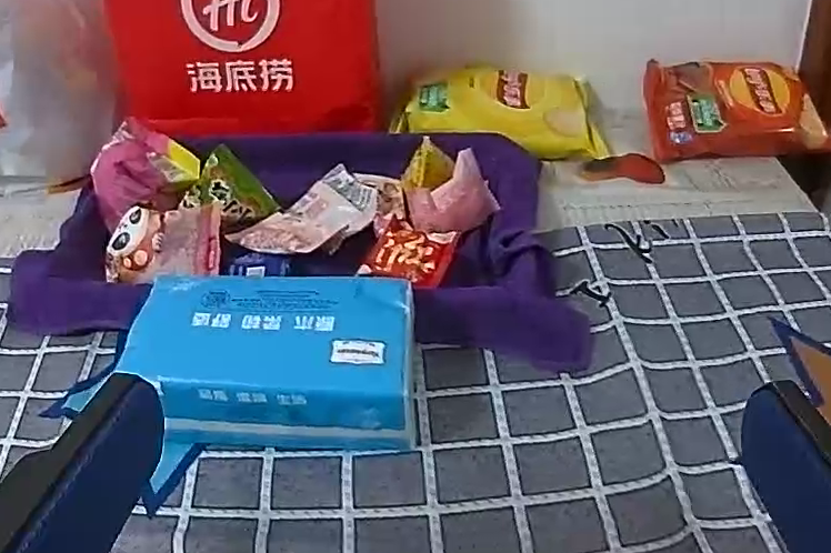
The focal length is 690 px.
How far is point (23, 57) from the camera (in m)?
0.486
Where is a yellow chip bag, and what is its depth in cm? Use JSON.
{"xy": [536, 109], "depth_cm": 60.5}
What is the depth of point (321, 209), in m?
0.494
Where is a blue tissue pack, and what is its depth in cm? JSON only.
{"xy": [251, 360], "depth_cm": 32.4}
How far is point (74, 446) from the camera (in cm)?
8.1
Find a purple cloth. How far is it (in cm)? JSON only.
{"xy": [498, 300], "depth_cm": 39.8}
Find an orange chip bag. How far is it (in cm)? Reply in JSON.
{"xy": [708, 109], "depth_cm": 61.1}
